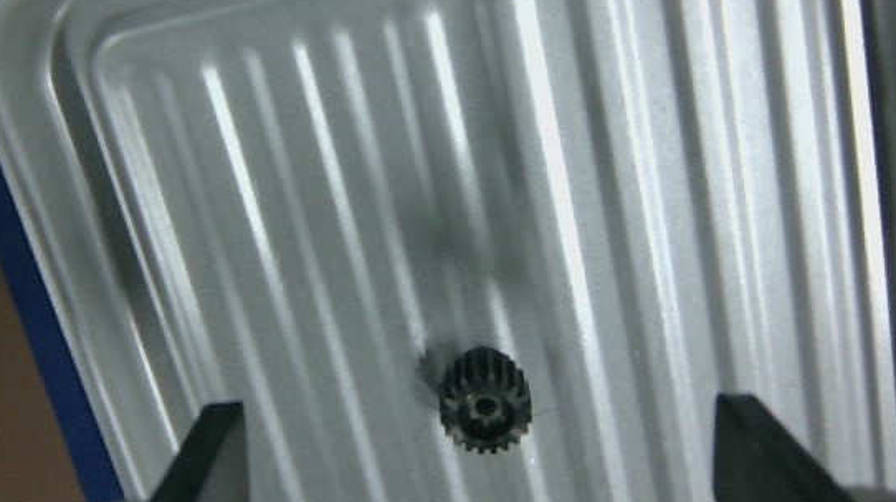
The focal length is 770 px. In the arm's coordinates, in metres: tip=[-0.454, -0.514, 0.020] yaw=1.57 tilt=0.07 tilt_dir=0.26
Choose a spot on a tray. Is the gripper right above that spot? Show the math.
Tray: pixel (574, 96)
Spot straight below the gripper: (467, 371)
Gap right in the picture ≈ 0.025 m
Gap up in the picture ≈ 0.064 m
Picture right, in the arm's axes = (cos(yaw), sin(yaw)) = (cos(1.57), sin(1.57)) = (0.001, 1.000)
Picture up, in the arm's axes = (-sin(yaw), cos(yaw)) = (-1.000, 0.001)
Move = gap right × picture right + gap up × picture up = 0.025 × (0.001, 1.000) + 0.064 × (-1.000, 0.001) = (-0.064, 0.025) m
Goal = tip + move = (-0.454, -0.514) + (-0.064, 0.025) = (-0.518, -0.489) m
Length of the move = √((-0.064)² + 0.025²) = 0.069 m
Lined up (within 0.02 m)? 0.069 ≥ 0.02, so no
